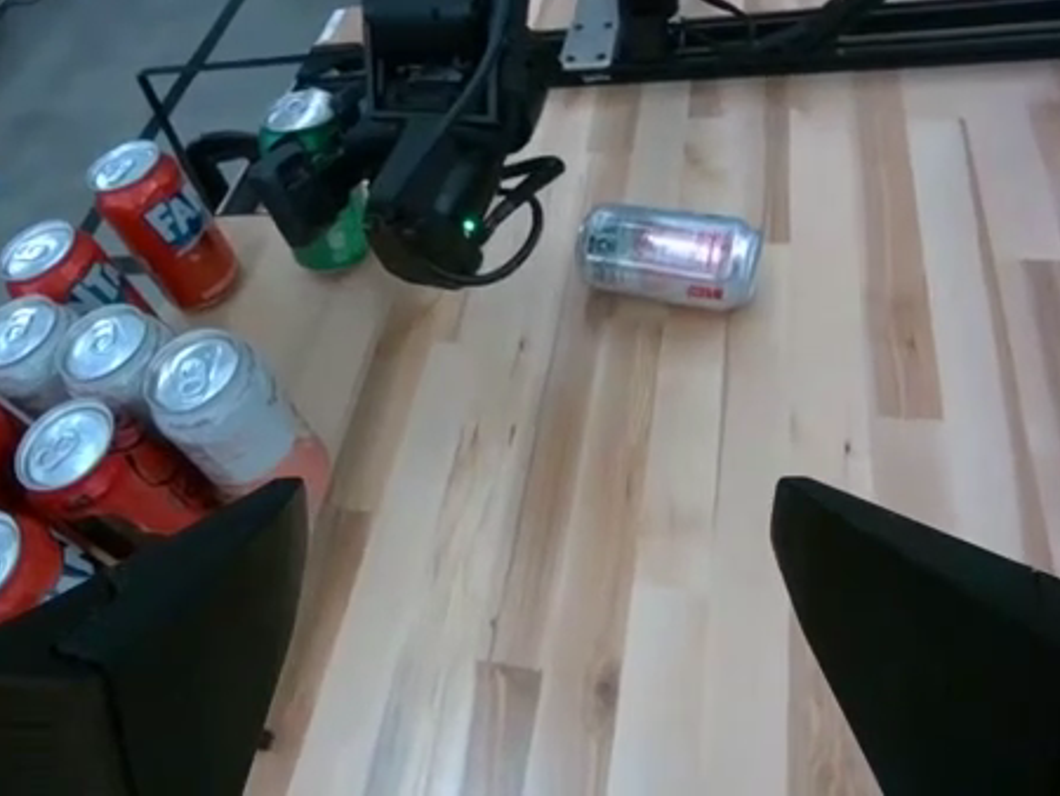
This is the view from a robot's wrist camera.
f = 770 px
Operator: In the camera's view, should the gripper head right or left to get from the silver can @ column 22, row 333 to the green can @ column 300, row 114?
Robot: Right
Operator: Scanning this photo from top to bottom, which of the green can @ column 300, row 114 or the silver can @ column 22, row 333 do you reach last?
Robot: The silver can
Operator: If the red can @ column 151, row 208 had to be moved to sit on the centre marker, should it go right or left?
Robot: Right
Operator: After a horizontal flip of the picture, which one should I tell a viewer is the leftmost, the green can @ column 300, row 114 or the silver can @ column 22, row 333?
Robot: The green can
